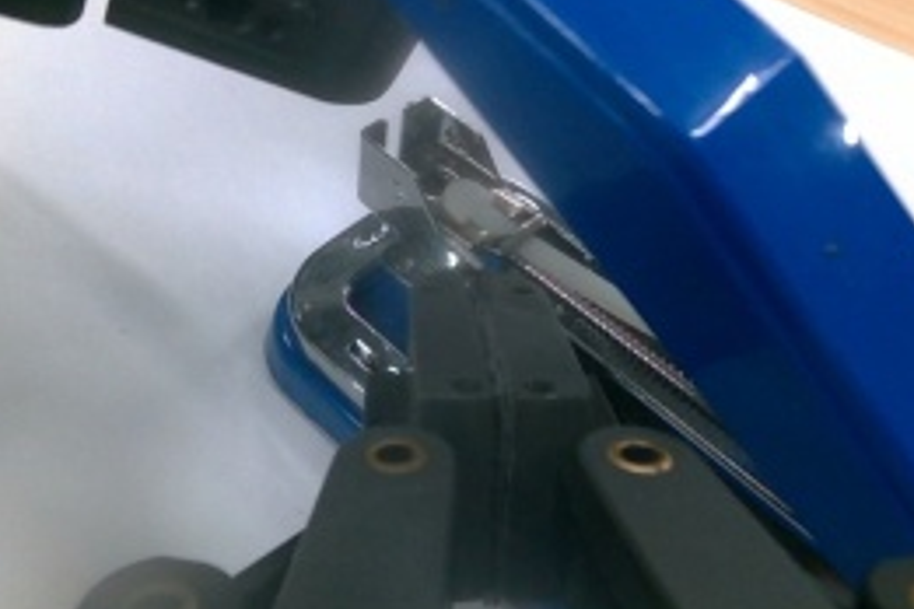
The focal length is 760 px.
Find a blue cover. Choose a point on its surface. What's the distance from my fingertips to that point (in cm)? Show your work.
Where the fingertips would meet: at (462, 330), depth ≈ 11.2 cm
Blue cover: at (667, 120), depth ≈ 7.1 cm
Forward = object depth − fingertip depth = 7.1 − 11.2 = -4.1 cm
Right of the fingertips ≈ 1.6 cm
Down from the fingertips ≈ -2.2 cm
Straight-line distance = √(forward² + right² + down²) = √((-4.1)² + 1.6² + (-2.2)²) = 4.9 cm
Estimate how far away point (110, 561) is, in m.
0.11
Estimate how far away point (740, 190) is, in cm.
7.2
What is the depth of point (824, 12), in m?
0.26
